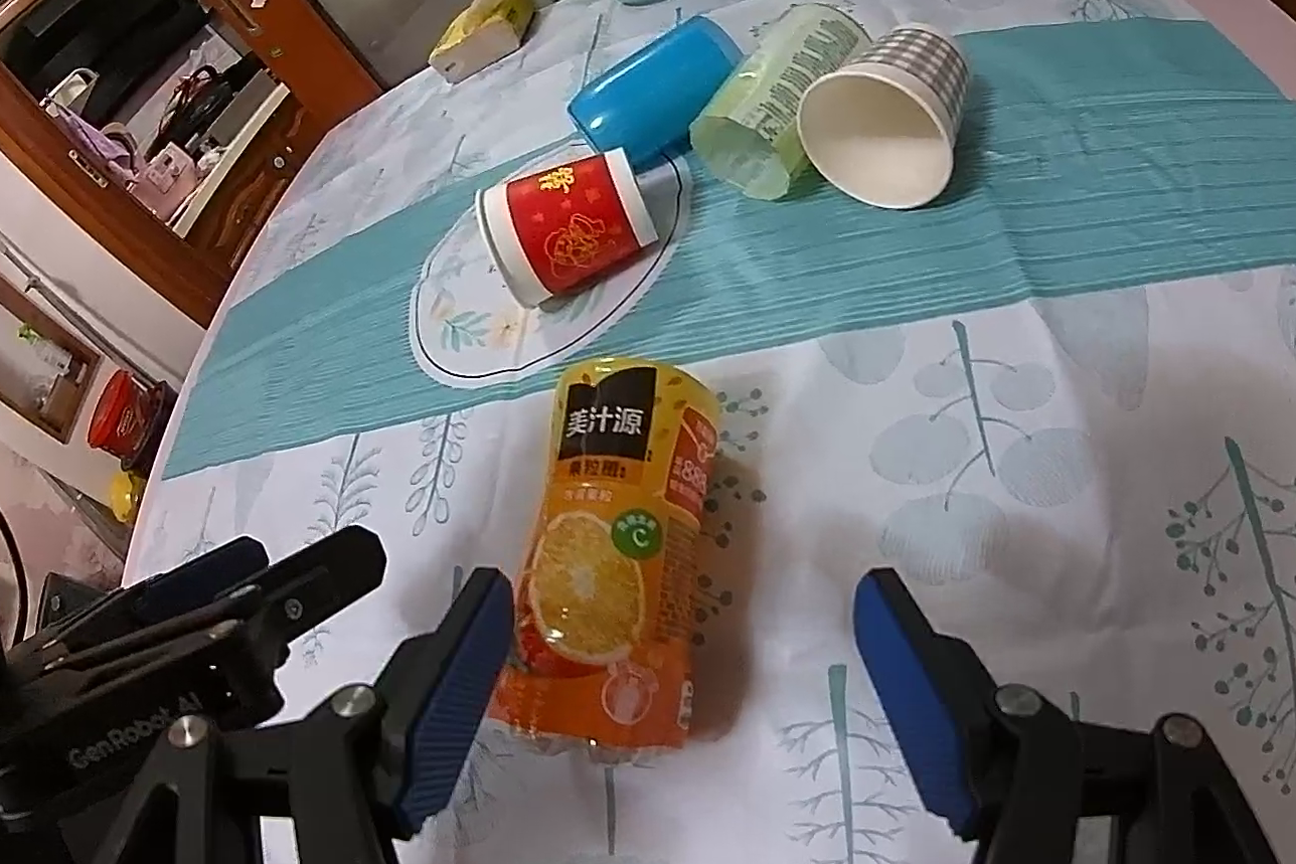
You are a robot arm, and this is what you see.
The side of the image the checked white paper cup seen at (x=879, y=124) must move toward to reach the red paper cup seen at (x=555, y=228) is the left.
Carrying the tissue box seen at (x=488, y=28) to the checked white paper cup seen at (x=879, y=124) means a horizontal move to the right in the frame.
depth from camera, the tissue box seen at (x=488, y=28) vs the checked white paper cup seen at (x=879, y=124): farther
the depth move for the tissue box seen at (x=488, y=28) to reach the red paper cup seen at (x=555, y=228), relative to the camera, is closer
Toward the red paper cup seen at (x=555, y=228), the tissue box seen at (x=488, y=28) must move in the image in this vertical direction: down.
